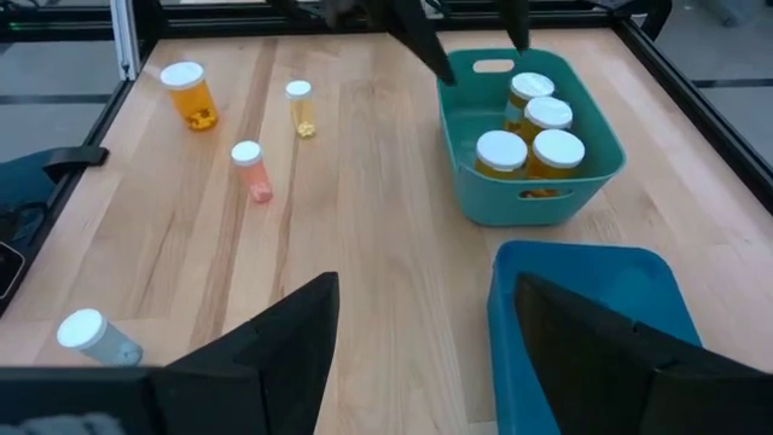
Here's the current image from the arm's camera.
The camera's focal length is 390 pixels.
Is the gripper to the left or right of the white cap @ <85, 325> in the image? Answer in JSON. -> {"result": "right"}
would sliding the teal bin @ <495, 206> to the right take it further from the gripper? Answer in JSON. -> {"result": true}
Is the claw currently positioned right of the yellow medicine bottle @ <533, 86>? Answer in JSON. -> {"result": false}
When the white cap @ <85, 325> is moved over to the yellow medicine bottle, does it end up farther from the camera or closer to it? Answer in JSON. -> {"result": "farther"}
